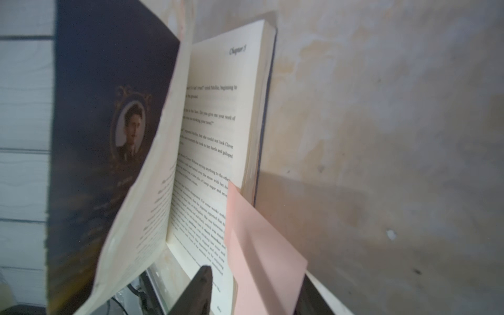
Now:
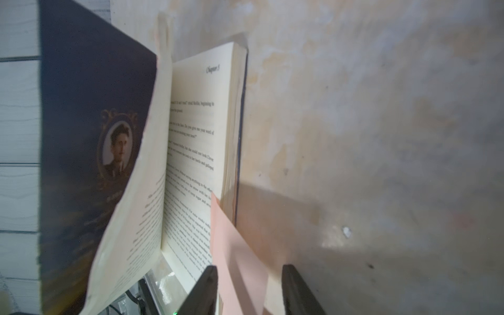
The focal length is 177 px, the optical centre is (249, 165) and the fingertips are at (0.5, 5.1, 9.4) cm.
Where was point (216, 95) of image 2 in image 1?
[240, 78]
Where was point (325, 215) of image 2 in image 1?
[366, 215]
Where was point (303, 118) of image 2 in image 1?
[347, 112]
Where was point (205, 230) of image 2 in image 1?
[219, 221]
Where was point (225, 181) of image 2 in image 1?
[247, 168]
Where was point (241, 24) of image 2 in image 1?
[275, 3]
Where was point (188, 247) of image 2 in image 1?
[198, 238]
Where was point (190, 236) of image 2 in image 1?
[202, 227]
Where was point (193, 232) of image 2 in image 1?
[205, 222]
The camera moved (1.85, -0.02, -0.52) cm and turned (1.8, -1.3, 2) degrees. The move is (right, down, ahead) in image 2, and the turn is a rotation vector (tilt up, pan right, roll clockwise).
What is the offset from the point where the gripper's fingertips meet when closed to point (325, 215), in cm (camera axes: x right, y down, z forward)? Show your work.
Same point in image 1: (366, 215)
Lens distortion: small
With the camera's turn undone = (366, 215) rotated by (-1.8, 1.3, -2) degrees = (375, 218)
Disparity in x = 375 - 325 = 50 px
Pixels from centre = 375 - 249 = 126 px
Depth = (focal length · move right - pixels from centre · move ahead) / disparity = (177 · 1.85 - 126 · (-0.52)) / 50 = (327.45 - (-65.52)) / 50 = 392.97 / 50 = 7.9 cm
Right of the camera = (x - centre x) · depth / focal length = (325 - 249) · 7.9 / 177 = 3.4 cm
Down from the camera = (y - centre y) · depth / focal length = (215 - 165) · 7.9 / 177 = 2.2 cm
Offset = (right, down, depth) - fingertips = (3.4, 2.2, 7.9) - (0.5, 5.1, 9.4) = (2.9, -2.9, -1.5) cm
Between the fingers? no
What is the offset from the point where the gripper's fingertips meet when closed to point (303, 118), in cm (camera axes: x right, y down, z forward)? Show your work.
Same point in image 1: (347, 112)
Lens distortion: small
With the camera's turn undone = (347, 112) rotated by (-1.8, 1.3, -2) degrees = (350, 114)
Disparity in x = 350 - 303 = 47 px
Pixels from centre = 350 - 249 = 101 px
Depth = (focal length · move right - pixels from centre · move ahead) / disparity = (177 · 1.85 - 101 · (-0.52)) / 47 = (327.45 - (-52.52)) / 47 = 379.97 / 47 = 8.1 cm
Right of the camera ≈ 2.5 cm
Down from the camera ≈ -2.0 cm
Offset = (right, down, depth) - fingertips = (2.5, -2.0, 8.1) - (0.5, 5.1, 9.4) = (2.0, -7.1, -1.3) cm
Between the fingers? no
